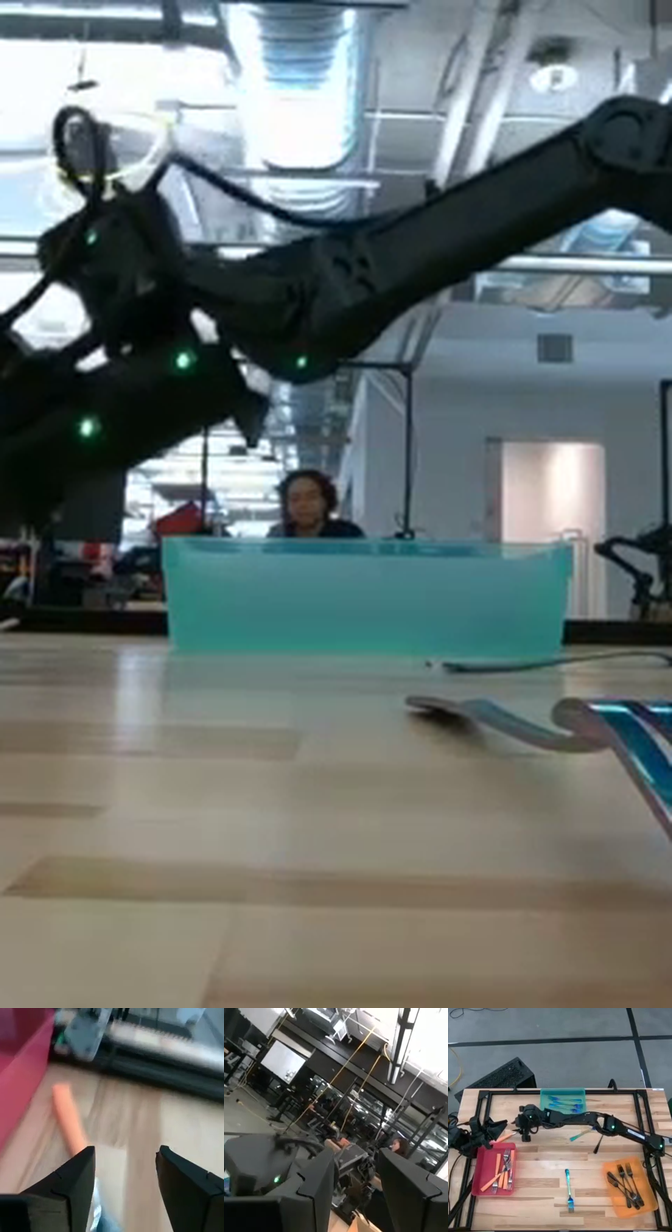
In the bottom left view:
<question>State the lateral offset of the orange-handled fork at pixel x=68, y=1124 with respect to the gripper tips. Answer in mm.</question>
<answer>left by 46 millimeters</answer>
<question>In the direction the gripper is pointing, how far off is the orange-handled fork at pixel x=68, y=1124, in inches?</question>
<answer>about 3.3 inches</answer>
